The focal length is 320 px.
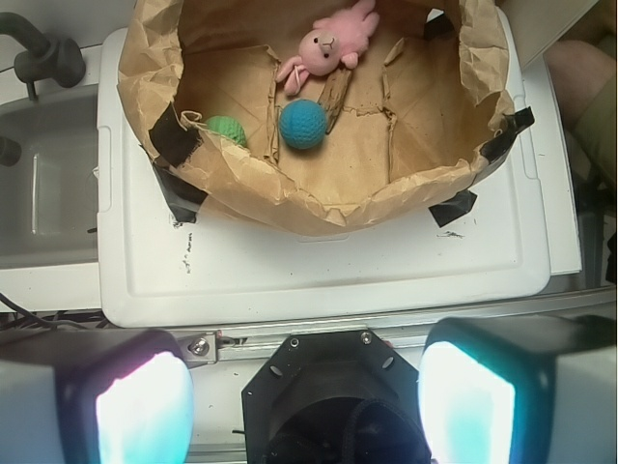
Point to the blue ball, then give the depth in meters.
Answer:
(303, 124), 0.250 meters

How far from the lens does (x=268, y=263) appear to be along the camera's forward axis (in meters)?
0.270

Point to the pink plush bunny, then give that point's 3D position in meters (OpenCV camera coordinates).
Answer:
[327,45], at (0.028, -0.155, 0.252)

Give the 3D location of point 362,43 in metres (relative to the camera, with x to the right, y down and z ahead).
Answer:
(0.058, -0.162, 0.259)

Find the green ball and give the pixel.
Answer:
(227, 130)

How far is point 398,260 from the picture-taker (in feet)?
0.897

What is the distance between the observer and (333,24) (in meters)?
0.257

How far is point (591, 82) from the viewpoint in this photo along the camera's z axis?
0.446 metres

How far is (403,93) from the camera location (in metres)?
0.278

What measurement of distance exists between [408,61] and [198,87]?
7.47 inches

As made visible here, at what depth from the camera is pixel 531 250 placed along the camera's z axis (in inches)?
10.87

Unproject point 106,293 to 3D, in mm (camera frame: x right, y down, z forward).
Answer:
(-160, 48, 266)

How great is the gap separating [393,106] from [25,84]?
1.159ft

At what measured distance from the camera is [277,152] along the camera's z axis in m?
0.274

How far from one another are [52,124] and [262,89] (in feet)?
0.654

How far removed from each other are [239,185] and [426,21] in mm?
237

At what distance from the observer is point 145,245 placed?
270mm
